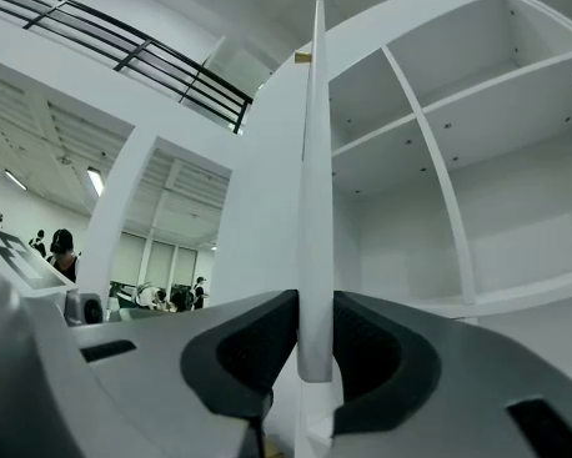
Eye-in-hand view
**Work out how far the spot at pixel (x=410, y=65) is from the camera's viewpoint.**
349 millimetres

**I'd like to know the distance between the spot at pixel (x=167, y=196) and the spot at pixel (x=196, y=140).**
1587 millimetres

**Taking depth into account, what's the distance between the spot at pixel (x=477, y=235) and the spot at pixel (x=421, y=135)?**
266 millimetres

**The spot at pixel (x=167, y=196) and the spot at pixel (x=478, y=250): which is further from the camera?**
the spot at pixel (x=167, y=196)

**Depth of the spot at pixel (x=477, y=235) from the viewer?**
298 millimetres

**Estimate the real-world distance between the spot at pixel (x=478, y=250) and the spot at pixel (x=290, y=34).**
5244 millimetres

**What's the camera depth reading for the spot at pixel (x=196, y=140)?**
1643 millimetres

